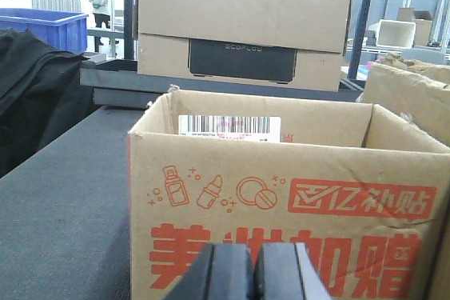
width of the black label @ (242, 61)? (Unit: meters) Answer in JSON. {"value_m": 0.073}
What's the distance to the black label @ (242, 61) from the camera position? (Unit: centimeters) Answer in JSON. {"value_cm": 90.7}
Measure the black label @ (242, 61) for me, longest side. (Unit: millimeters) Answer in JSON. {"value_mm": 244}
